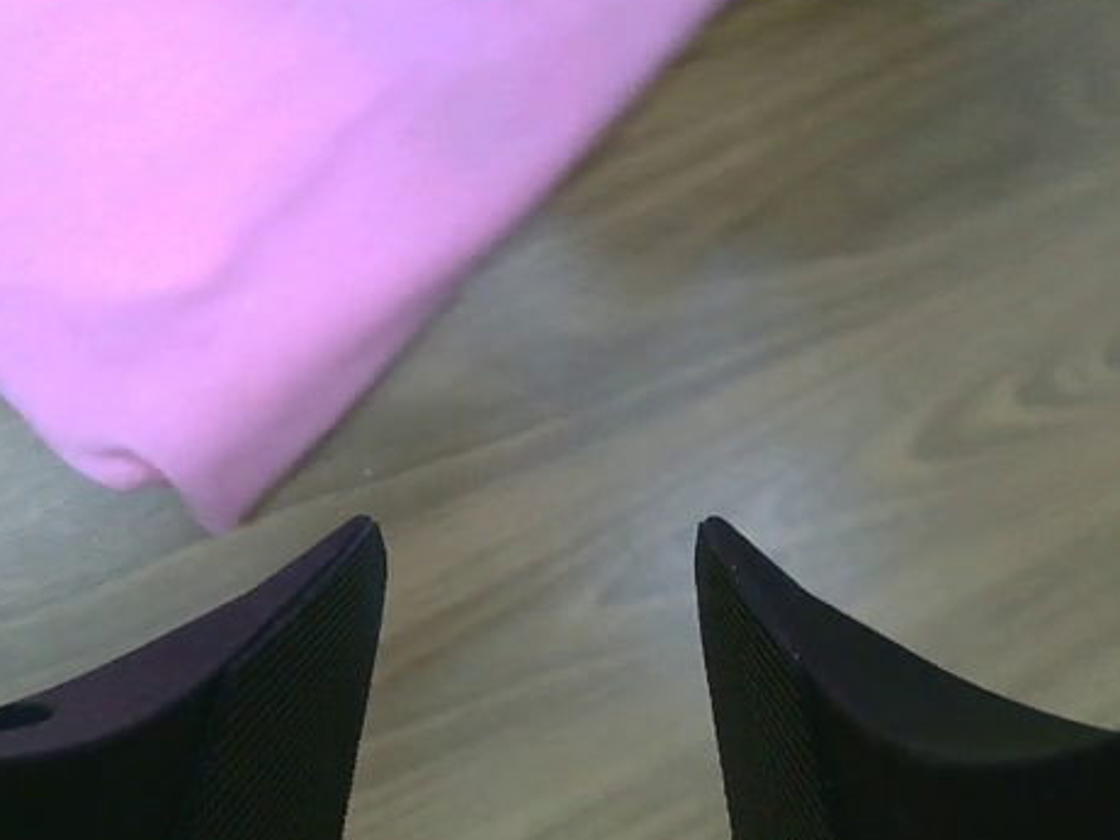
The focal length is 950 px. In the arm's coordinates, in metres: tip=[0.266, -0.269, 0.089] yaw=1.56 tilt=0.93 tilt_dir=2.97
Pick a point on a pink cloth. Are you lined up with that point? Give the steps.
Pink cloth: pixel (171, 108)
Spot straight below the gripper: (482, 501)
Error right in the picture: about -0.070 m
Error up in the picture: about 0.088 m
Picture right, in the arm's axes = (cos(yaw), sin(yaw)) = (cos(1.56), sin(1.56)) = (0.011, 1.000)
Picture up, in the arm's axes = (-sin(yaw), cos(yaw)) = (-1.000, 0.011)
Move = error right * picture right + error up * picture up = -0.070 * (0.011, 1.000) + 0.088 * (-1.000, 0.011) = (-0.089, -0.069) m
Goal = tip + move = (0.266, -0.269) + (-0.089, -0.069) = (0.177, -0.338) m
Length of the move = sqrt((-0.089)^2 + (-0.069)^2) = 0.113 m
Lined up (within 0.02 m)? 0.113 >= 0.02, so no
